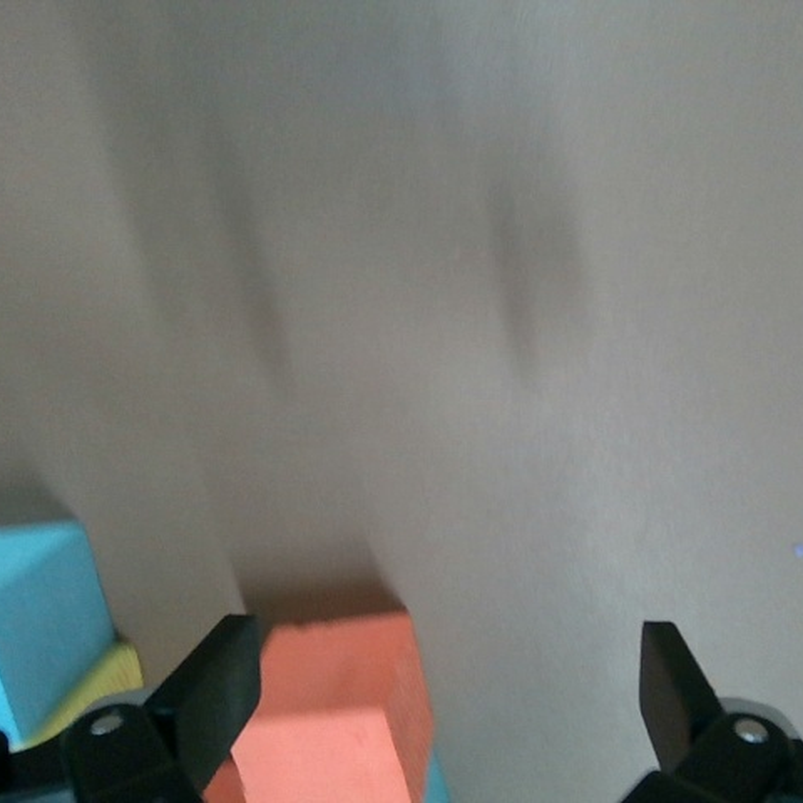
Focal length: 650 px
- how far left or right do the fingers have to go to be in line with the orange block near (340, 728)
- Left: 1.8 in
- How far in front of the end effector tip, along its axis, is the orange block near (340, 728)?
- Approximately 2.5 in
